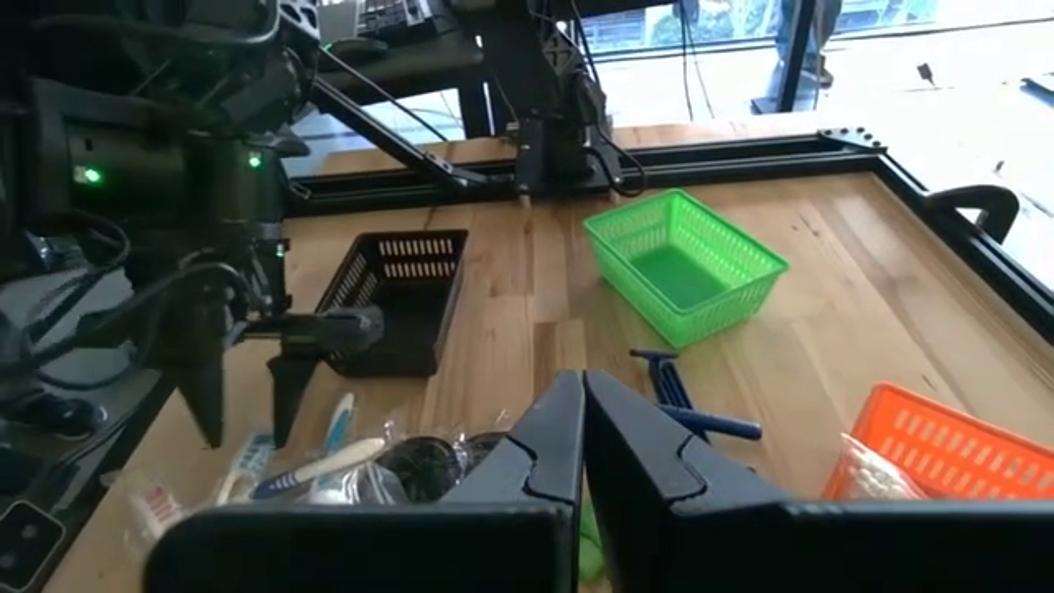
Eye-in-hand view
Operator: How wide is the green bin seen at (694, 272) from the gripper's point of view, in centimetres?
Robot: Approximately 15.2cm.
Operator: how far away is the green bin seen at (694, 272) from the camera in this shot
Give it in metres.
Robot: Depth: 0.508m.
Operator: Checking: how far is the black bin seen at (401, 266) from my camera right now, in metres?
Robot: Its depth is about 0.527m.
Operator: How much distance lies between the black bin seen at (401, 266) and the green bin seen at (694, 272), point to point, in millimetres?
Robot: Around 286mm.
